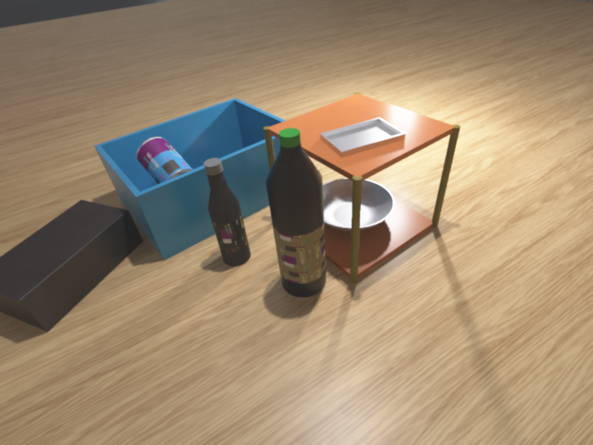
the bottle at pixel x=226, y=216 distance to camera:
65.3 centimetres
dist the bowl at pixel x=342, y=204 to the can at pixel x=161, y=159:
41.4 centimetres
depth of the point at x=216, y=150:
105.3 centimetres
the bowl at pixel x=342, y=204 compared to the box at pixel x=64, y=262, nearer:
the box
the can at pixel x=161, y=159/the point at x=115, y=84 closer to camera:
the can at pixel x=161, y=159
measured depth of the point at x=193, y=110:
143.6 centimetres
